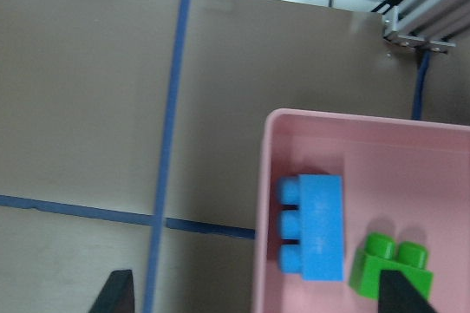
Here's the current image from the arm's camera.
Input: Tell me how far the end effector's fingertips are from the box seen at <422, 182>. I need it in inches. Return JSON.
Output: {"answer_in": 12.0}
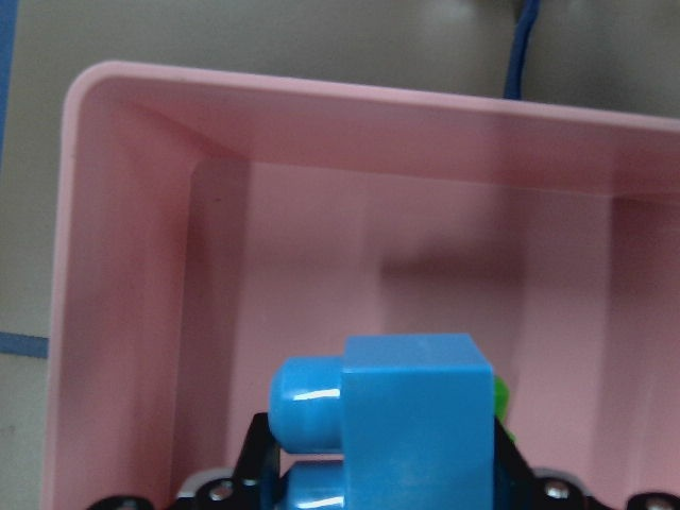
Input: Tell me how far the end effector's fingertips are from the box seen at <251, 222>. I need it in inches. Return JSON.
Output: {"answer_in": 4.9}
